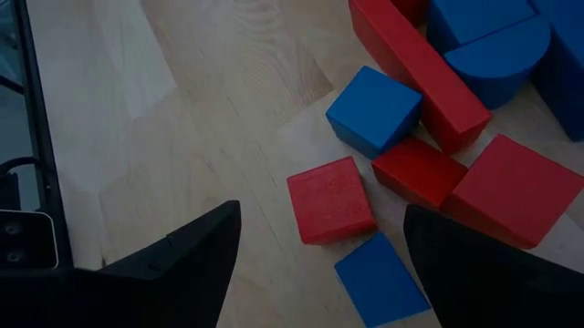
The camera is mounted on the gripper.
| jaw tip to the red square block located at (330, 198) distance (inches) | 0.5 |
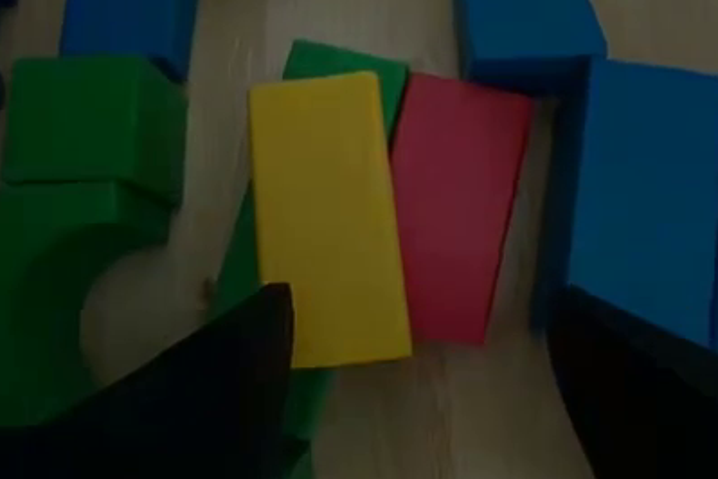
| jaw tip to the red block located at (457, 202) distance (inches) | 1.3 |
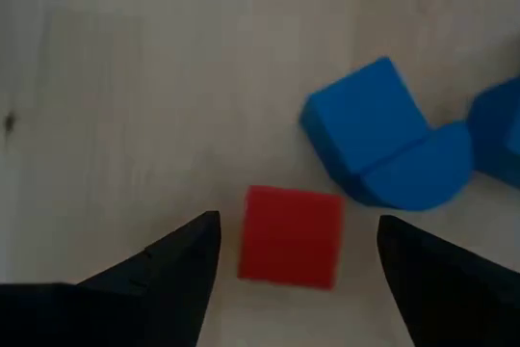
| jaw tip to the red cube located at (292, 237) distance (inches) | 0.5 |
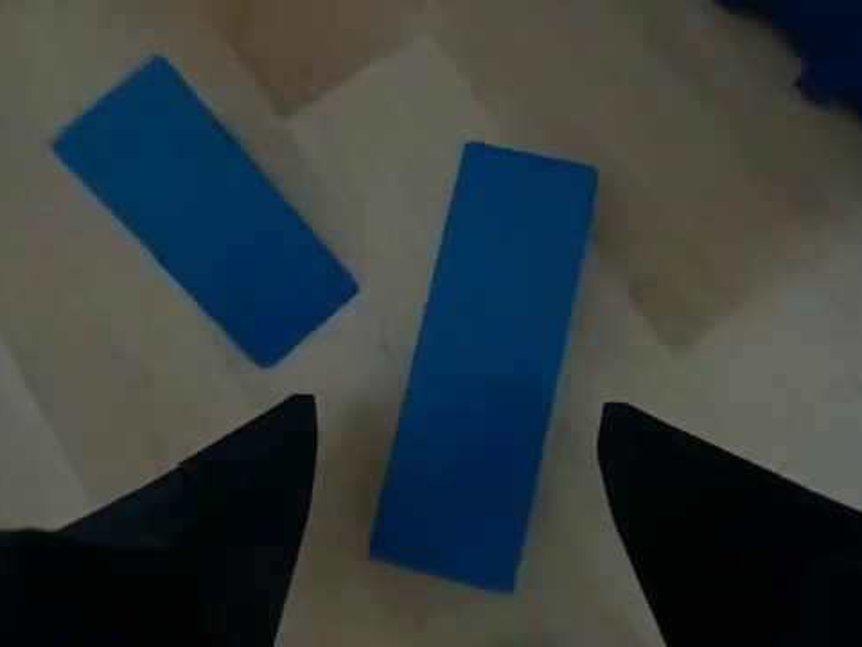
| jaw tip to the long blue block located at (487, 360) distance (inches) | 0.6 |
